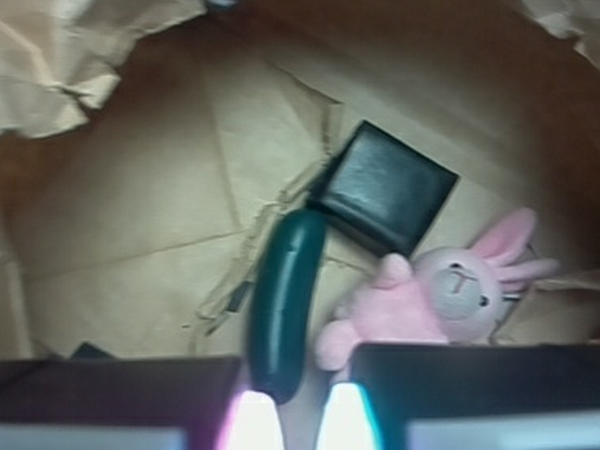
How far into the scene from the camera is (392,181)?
0.226 meters

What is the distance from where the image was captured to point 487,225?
249mm

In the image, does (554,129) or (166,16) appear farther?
(554,129)

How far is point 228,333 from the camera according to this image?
0.223 meters

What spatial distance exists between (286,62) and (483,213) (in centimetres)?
11.5

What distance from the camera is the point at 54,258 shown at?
0.216 metres

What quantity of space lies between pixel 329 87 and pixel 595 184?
126mm

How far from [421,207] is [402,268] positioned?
31mm

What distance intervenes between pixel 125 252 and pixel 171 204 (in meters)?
0.029

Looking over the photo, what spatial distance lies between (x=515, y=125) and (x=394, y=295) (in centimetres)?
9.4

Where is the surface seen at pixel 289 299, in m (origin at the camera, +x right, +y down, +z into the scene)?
(-0.004, 0.029, 0.210)

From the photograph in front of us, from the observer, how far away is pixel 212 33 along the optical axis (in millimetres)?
241

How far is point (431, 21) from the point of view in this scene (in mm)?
201

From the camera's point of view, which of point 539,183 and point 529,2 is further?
point 539,183

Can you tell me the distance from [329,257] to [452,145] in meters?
0.077

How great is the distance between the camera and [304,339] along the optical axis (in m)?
0.211

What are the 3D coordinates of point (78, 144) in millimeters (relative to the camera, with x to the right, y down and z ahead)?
(-97, -35, 226)

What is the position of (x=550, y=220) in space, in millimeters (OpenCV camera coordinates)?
(116, -2, 248)

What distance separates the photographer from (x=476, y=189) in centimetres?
25.2

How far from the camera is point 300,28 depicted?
234 mm

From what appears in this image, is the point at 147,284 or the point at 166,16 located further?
the point at 147,284
